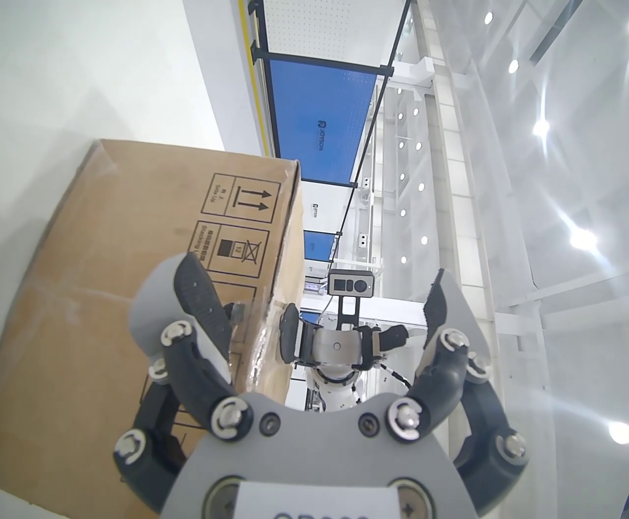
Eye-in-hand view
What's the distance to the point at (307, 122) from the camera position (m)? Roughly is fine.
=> 2.4 metres
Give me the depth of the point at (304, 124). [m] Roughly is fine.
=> 2.4 metres
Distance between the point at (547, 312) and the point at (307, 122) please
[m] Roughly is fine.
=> 4.5 metres
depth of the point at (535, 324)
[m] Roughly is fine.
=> 3.7 metres
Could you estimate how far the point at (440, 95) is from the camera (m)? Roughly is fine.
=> 5.6 metres
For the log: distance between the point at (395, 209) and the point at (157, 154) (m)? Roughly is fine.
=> 7.3 metres
